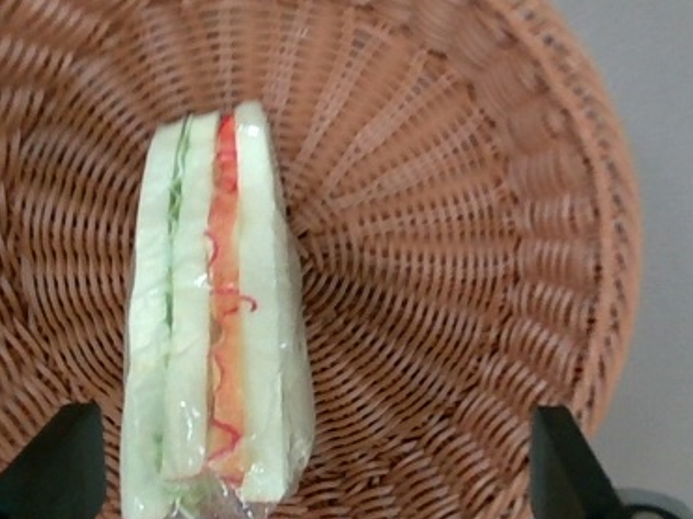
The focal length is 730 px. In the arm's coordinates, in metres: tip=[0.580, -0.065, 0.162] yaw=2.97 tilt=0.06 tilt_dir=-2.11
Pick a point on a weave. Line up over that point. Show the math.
Weave: pixel (428, 213)
Spot straight below the gripper: (338, 270)
Error right in the picture ≈ 0.038 m
Error up in the picture ≈ 0.025 m
Picture right, in the arm's axes = (cos(yaw), sin(yaw)) = (cos(2.97), sin(2.97)) = (-0.985, 0.171)
Picture up, in the arm's axes = (-sin(yaw), cos(yaw)) = (-0.171, -0.985)
Move = error right × picture right + error up × picture up = 0.038 × (-0.985, 0.171) + 0.025 × (-0.171, -0.985) = (-0.042, -0.018) m
Goal = tip + move = (0.580, -0.065) + (-0.042, -0.018) = (0.538, -0.083) m
Length of the move = √((-0.042)² + (-0.018)²) = 0.046 m
Lined up to begin with (within 0.02 m)? 0.046 ≥ 0.02, so no
